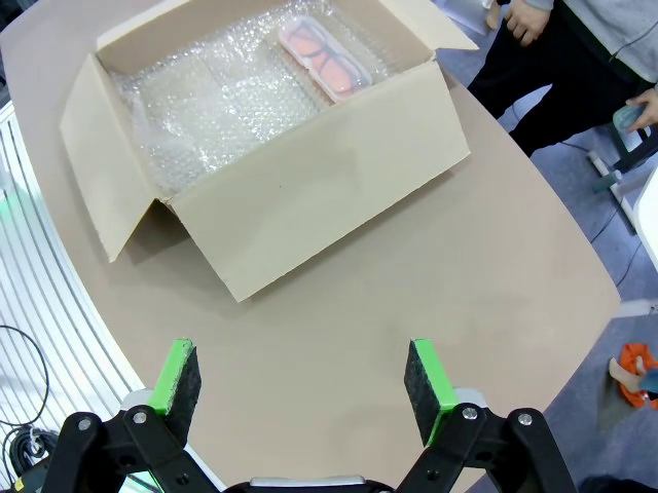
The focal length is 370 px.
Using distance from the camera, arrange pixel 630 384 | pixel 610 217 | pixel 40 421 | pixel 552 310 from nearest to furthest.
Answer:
1. pixel 552 310
2. pixel 40 421
3. pixel 630 384
4. pixel 610 217

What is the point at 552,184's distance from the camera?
4.863ft

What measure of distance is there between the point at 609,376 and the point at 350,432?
1.647 metres

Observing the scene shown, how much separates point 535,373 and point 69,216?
2.181 ft

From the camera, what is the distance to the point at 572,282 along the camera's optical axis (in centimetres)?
46.0

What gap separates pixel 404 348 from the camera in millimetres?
423

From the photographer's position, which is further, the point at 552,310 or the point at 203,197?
the point at 552,310

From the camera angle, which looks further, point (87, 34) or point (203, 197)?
point (87, 34)

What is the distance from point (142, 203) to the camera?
0.333m

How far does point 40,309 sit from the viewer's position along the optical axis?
52.4 cm

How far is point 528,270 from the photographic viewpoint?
17.96 inches

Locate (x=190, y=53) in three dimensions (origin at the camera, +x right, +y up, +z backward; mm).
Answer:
(-201, 290, -458)

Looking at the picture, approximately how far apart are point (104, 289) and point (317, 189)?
291 mm

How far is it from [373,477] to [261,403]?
0.163 meters

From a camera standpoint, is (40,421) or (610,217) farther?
(610,217)

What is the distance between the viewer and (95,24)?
1.582 feet

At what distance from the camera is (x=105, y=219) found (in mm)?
371

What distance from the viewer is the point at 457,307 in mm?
438

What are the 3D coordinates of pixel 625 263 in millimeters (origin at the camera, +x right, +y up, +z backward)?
(1487, -46, -1449)

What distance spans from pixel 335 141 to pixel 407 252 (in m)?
0.161

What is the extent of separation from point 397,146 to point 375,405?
29.9 centimetres

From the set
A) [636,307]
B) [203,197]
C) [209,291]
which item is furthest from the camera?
[636,307]

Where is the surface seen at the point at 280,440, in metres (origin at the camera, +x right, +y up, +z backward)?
(-0.057, -0.215, -0.391)
